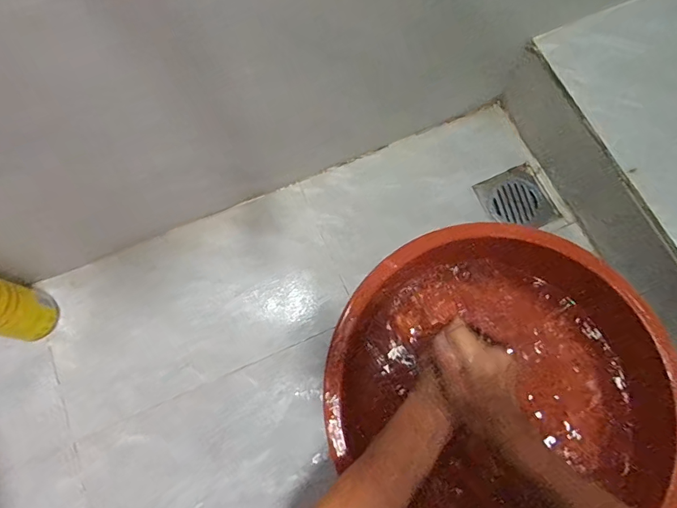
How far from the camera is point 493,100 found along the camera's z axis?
708 millimetres

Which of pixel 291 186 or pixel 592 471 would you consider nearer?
pixel 592 471

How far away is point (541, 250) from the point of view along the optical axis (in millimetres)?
527

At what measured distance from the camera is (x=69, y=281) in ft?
2.060

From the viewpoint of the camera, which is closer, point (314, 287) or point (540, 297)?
point (540, 297)

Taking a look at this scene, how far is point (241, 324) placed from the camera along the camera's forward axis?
61.5 centimetres

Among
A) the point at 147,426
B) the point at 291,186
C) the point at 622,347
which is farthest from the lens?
the point at 291,186

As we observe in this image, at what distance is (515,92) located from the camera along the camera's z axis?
0.675 m

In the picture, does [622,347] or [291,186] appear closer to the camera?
[622,347]

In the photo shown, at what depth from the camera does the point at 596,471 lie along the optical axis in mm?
531

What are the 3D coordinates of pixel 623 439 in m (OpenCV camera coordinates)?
(0.341, 0.221, 0.523)

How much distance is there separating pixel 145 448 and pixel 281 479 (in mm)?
178

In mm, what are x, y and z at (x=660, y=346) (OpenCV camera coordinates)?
(367, 106, 498)

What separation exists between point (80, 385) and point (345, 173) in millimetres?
470

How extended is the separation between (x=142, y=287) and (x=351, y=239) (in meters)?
0.303

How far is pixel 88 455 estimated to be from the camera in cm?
56.5

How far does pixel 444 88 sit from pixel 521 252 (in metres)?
0.348

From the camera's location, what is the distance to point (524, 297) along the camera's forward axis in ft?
1.870

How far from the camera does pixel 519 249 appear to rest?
540mm

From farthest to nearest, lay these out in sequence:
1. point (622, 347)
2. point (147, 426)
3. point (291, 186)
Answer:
1. point (291, 186)
2. point (147, 426)
3. point (622, 347)

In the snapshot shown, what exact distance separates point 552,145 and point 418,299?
0.315m

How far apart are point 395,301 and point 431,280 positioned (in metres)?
0.054

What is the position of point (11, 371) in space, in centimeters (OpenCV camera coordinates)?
(-42.2, 15.2, 58.4)
